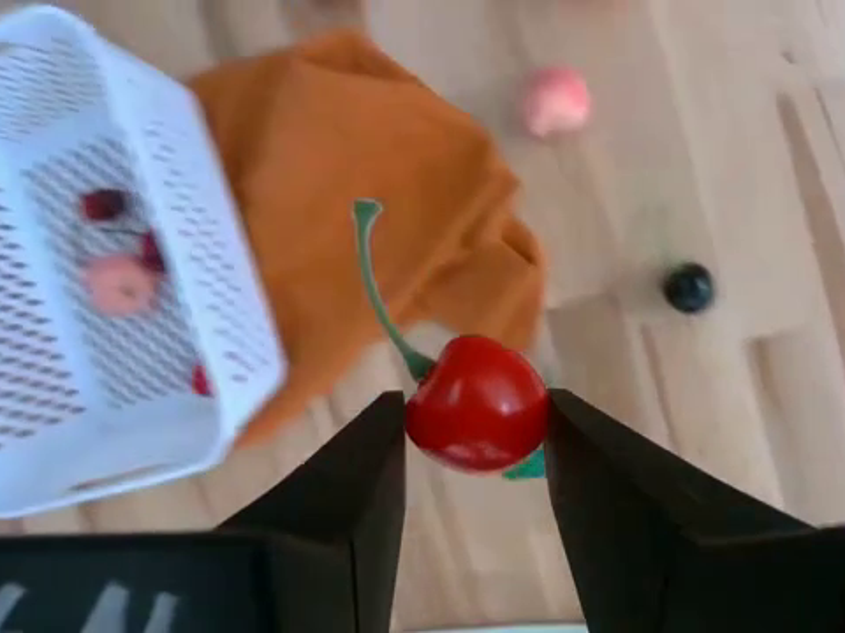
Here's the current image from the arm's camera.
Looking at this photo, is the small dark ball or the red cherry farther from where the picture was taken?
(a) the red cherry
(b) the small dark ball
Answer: (b) the small dark ball
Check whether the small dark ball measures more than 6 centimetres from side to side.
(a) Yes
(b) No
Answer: (b) No
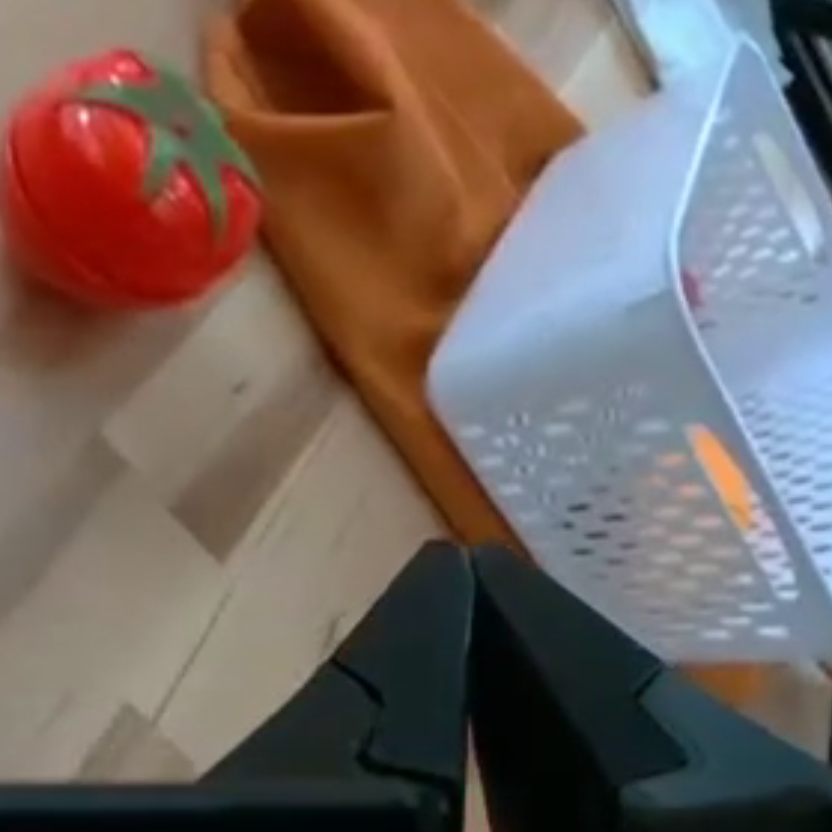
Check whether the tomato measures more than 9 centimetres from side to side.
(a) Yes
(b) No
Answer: (b) No
